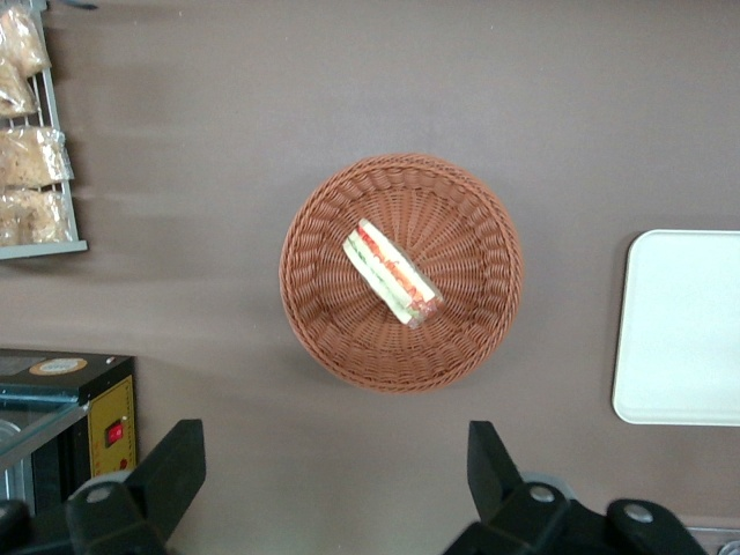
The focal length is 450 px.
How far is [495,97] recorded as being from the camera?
55.8 cm

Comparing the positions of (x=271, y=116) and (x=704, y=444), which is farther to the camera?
(x=704, y=444)

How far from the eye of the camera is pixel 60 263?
1.994 feet

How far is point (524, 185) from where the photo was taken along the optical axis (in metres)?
0.574

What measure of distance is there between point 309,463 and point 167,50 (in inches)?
22.96

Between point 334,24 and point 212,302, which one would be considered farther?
point 212,302

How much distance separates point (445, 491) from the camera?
2.119ft

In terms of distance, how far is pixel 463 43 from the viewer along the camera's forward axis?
54.9cm

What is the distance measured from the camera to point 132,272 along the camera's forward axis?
0.607 metres

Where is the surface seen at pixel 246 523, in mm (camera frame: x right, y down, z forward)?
(-188, 356, 663)

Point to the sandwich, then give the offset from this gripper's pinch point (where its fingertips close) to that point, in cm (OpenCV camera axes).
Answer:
(393,273), offset (3.5, -6.4, 33.4)

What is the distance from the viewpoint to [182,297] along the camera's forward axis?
0.611 m

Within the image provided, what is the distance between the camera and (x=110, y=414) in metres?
0.568

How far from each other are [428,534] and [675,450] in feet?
1.217

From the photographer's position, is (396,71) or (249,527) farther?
(249,527)

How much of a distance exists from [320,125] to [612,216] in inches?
15.46

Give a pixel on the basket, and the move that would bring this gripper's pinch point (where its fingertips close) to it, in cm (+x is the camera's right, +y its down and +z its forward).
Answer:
(463,231), offset (12.7, -11.8, 40.9)

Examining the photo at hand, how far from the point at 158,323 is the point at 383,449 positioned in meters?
0.360

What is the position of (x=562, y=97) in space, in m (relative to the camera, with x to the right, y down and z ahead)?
(0.236, -0.232, 0.556)
